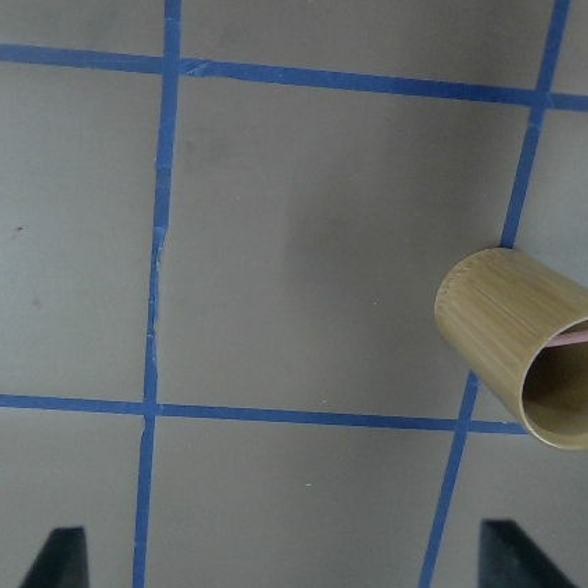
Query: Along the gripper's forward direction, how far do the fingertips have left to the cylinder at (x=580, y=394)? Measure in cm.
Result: 22.5 centimeters
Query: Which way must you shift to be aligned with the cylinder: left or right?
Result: right
